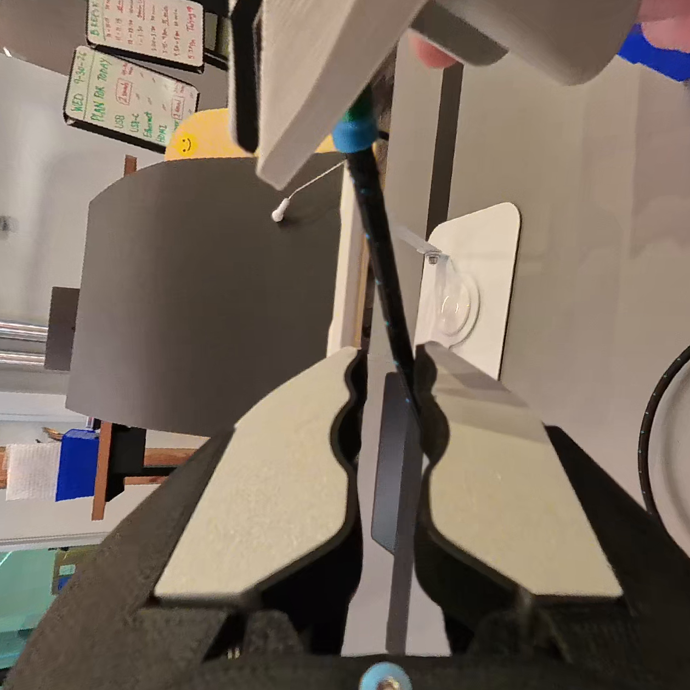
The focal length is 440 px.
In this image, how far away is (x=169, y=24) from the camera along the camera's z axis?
1.58m

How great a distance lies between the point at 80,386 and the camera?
58.9 centimetres

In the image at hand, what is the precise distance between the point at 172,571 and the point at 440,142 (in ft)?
2.13

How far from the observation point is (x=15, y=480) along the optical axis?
1.44 metres

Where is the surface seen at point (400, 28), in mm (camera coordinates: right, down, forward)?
(9, -46, 70)

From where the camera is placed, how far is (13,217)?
4092mm

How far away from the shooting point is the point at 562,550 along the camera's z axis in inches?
2.45

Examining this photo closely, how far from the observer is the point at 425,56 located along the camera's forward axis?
0.397 feet

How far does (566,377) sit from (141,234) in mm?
478

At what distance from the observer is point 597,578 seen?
0.189 feet

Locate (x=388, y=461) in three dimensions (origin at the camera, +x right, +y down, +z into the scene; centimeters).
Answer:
(6.7, 17.5, 63.5)

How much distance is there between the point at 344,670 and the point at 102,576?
4.0 cm

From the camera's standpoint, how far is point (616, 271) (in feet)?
1.13

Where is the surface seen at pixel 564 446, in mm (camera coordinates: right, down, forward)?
(44, 21, 82)

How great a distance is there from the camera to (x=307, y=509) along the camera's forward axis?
7.4cm

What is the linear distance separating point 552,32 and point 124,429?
1774mm
